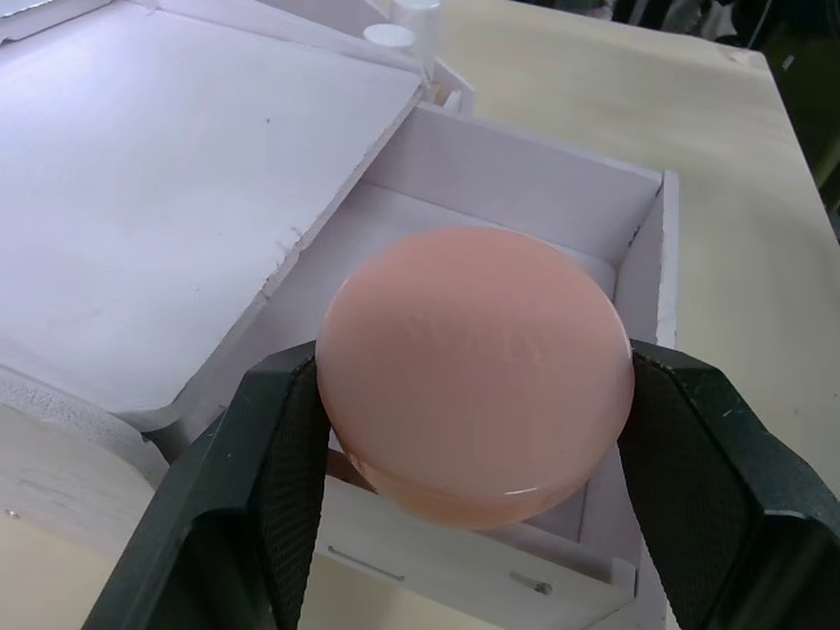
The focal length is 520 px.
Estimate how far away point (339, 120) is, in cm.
17.3
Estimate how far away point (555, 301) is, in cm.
9.4
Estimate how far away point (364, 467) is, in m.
0.083
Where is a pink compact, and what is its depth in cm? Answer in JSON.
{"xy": [474, 370], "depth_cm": 8.6}
